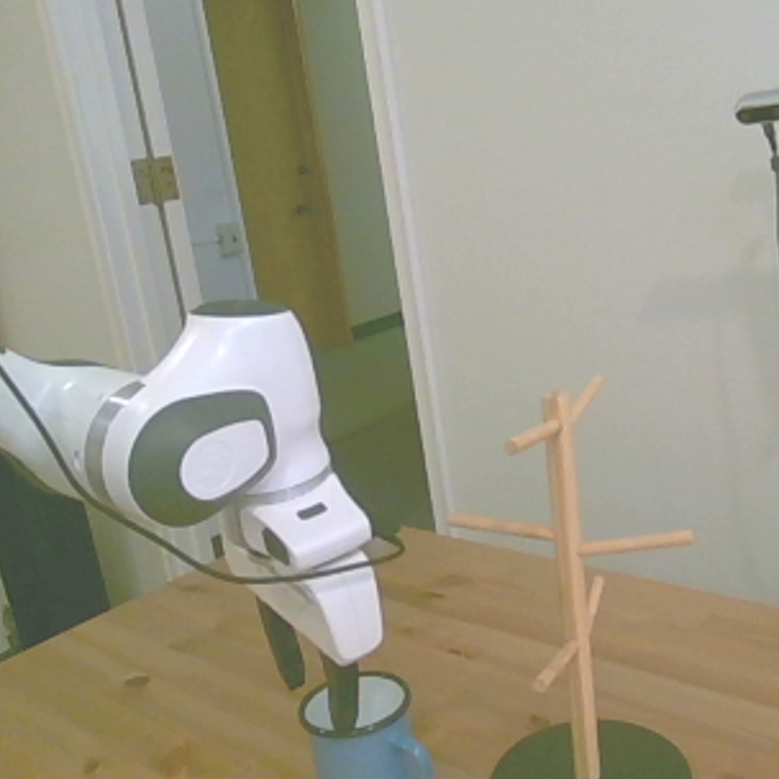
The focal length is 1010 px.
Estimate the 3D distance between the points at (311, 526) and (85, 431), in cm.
16.3
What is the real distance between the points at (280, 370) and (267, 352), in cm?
1.6
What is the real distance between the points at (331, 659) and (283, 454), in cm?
16.4
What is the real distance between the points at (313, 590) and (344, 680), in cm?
11.0
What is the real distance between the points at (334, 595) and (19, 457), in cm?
23.3
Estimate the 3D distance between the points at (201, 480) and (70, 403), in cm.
11.2
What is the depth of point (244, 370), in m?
0.681
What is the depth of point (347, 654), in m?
0.717
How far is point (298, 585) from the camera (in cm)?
75.3
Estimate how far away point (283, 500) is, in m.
0.725
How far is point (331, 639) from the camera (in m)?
0.722
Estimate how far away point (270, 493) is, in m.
0.723
